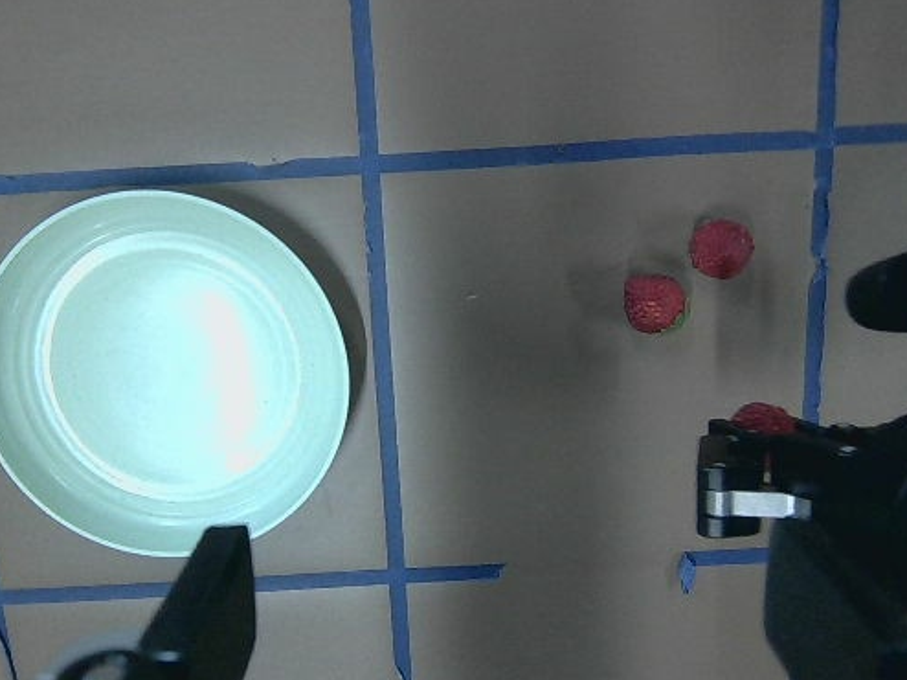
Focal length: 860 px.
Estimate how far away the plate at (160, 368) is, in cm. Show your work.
Actual size: about 19.9 cm
Opposite edges: (24, 238), (294, 508)
Size in pixels = sqrt((294 - 24)^2 + (508 - 238)^2) = 382 px
Distance = focal length * actual size / size in pixels = 860 * 19.9 / 382 = 44.8 cm
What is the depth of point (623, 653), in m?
0.52
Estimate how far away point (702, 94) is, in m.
0.45
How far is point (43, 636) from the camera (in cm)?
51.3
